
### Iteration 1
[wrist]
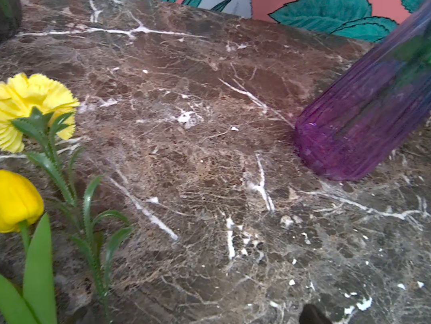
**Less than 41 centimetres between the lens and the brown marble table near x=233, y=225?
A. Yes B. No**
A.

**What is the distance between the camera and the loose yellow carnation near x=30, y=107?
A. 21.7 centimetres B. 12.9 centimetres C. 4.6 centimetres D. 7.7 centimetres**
A.

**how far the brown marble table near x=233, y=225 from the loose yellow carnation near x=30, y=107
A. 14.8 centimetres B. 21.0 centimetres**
B.


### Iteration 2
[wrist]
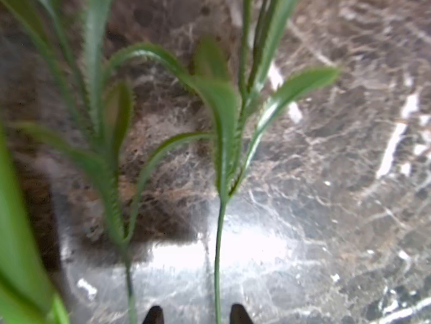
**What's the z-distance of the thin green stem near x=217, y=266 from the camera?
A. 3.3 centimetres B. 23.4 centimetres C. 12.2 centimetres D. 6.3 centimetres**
C.

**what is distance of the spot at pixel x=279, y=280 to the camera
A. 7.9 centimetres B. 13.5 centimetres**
B.

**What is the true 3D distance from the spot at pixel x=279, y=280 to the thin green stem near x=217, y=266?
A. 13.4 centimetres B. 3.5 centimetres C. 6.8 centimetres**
B.


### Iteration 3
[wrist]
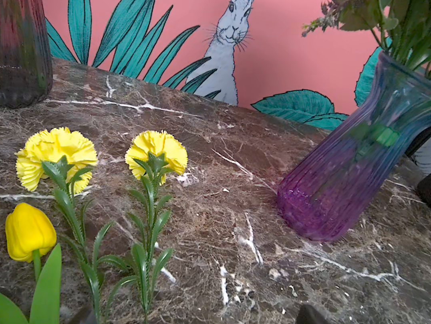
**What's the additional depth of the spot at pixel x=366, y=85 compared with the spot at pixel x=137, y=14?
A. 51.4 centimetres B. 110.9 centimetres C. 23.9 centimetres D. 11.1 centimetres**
C.

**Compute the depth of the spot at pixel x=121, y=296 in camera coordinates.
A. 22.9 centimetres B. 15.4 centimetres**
A.


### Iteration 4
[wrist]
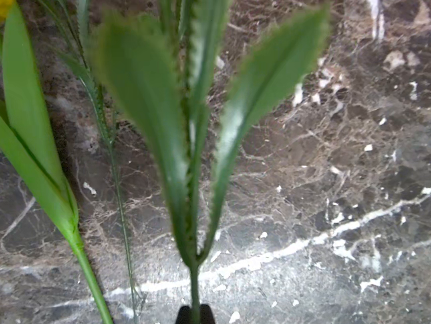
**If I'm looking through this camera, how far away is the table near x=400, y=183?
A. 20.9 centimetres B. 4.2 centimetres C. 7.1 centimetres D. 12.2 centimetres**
A.

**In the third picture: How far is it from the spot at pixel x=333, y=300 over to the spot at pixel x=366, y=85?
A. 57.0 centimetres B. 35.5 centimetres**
A.

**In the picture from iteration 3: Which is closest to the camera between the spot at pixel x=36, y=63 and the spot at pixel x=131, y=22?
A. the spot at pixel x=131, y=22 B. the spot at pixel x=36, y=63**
B.

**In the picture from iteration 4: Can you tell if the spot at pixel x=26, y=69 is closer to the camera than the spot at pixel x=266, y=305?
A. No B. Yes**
B.

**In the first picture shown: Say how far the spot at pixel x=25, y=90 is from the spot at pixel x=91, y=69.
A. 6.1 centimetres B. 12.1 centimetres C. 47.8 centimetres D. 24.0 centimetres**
B.

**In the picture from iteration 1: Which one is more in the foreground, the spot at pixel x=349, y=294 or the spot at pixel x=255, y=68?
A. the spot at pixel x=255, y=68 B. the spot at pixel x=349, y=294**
B.

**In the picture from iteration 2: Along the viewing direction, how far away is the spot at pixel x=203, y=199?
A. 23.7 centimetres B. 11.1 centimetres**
B.

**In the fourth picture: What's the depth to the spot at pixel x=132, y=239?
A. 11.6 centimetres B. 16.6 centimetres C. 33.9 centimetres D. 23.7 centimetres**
B.

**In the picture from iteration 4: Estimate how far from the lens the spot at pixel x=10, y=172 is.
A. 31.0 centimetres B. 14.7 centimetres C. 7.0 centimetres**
B.

